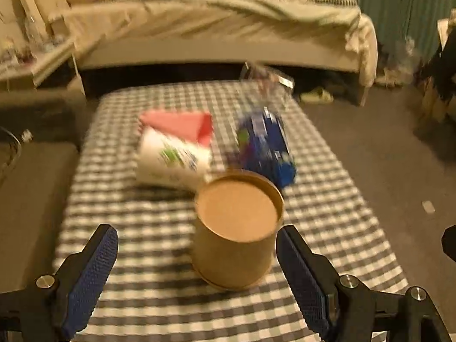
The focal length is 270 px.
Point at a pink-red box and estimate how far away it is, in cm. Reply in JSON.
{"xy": [180, 123], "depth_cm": 35.1}
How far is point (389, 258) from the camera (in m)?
0.240
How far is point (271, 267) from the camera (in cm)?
25.5
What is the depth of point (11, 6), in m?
1.005
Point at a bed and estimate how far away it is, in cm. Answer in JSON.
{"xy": [215, 24], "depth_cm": 126.1}
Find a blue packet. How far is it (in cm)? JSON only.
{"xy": [268, 143], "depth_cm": 30.6}
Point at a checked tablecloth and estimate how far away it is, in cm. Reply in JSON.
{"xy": [188, 329], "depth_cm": 20.7}
